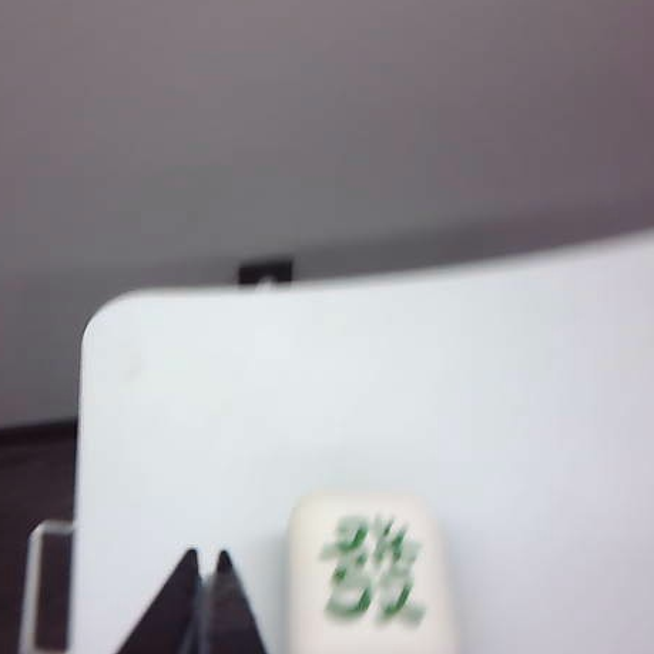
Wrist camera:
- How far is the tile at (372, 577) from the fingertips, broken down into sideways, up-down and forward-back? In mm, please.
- The tile at (372, 577) is 62 millimetres to the right, 202 millimetres down and 163 millimetres forward.
